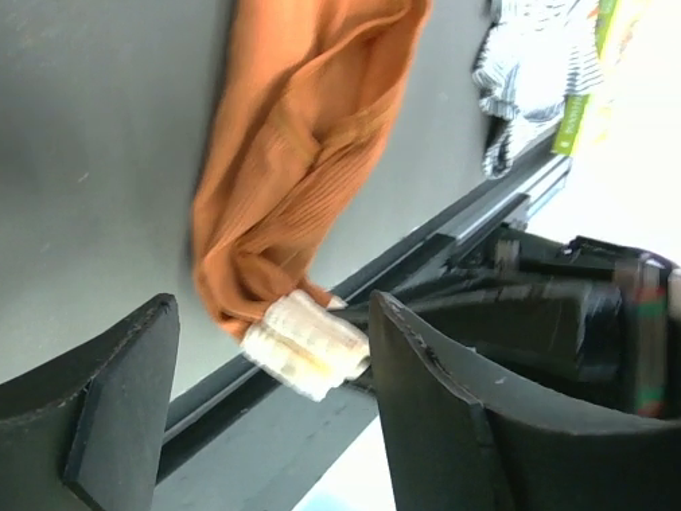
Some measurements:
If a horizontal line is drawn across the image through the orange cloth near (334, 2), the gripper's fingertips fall below it.
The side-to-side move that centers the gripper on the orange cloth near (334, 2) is 2.3 cm to the right.
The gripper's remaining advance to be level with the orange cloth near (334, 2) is 11.2 cm.
